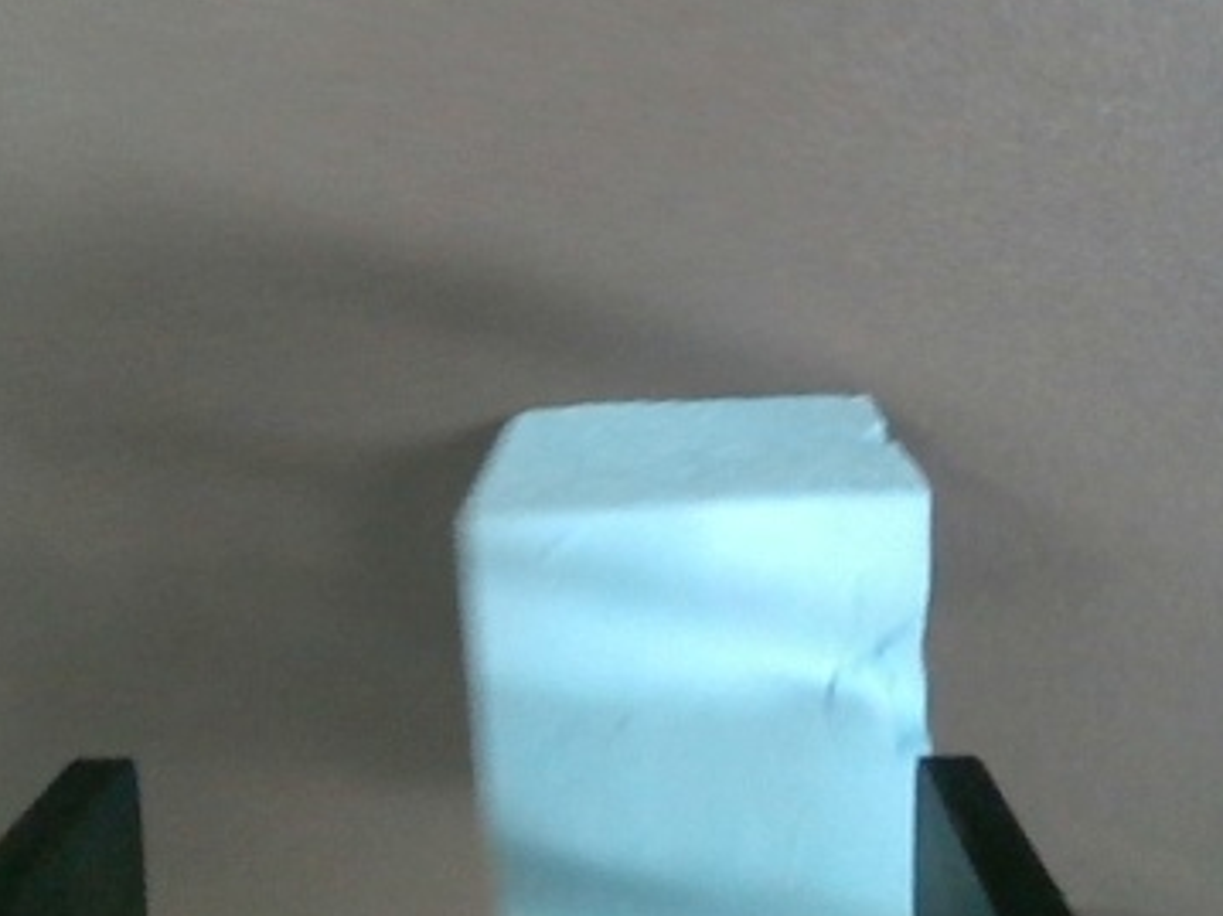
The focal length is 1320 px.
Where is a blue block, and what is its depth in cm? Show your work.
Pixel: (689, 573)
Opposite edges: (471, 684), (920, 671)
Size in the image = √((920 − 471)² + (684 − 671)²) = 449 px
Physical size ≈ 5.7 cm
Depth = focal length × physical size ÷ size in the image = 1320 × 5.7 ÷ 449 = 16.8 cm
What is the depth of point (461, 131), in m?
0.221
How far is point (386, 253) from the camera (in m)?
0.225
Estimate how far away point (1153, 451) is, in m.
0.224
